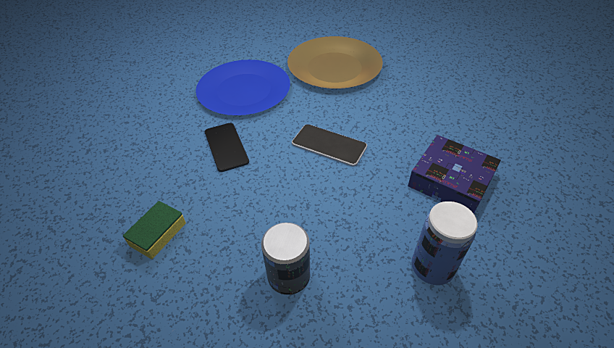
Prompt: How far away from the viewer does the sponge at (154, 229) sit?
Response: ~0.706 m

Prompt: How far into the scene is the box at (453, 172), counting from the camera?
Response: ~0.767 m

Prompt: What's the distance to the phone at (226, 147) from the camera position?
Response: ~0.884 m

